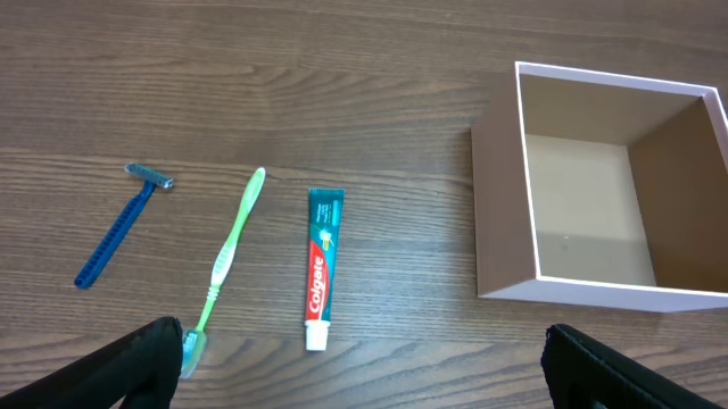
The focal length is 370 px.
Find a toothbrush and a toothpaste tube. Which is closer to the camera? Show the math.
Toothbrush: pixel (193, 339), depth ≈ 29.8 cm
Toothpaste tube: pixel (324, 198), depth ≈ 35.1 cm
Depths: 29.8 < 35.1
Closer: toothbrush
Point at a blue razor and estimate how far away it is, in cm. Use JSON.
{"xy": [155, 180], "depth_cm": 33.5}
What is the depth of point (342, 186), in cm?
36.5
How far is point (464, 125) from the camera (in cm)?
40.7
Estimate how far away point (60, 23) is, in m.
0.403
